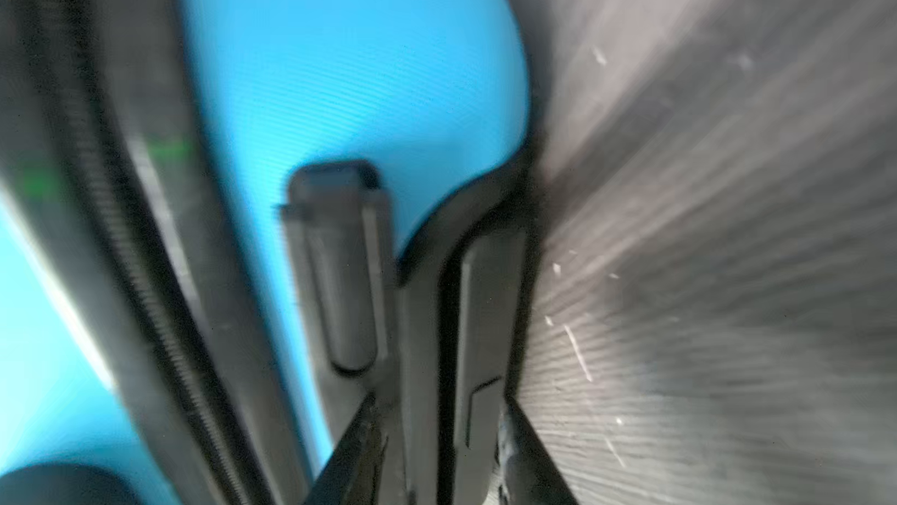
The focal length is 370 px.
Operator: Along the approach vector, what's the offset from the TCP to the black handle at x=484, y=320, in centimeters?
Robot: approx. 2.4 cm
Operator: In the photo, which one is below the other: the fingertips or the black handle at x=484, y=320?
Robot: the fingertips
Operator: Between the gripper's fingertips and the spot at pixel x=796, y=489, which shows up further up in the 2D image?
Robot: the gripper's fingertips
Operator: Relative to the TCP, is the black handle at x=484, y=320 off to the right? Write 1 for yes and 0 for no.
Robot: 1
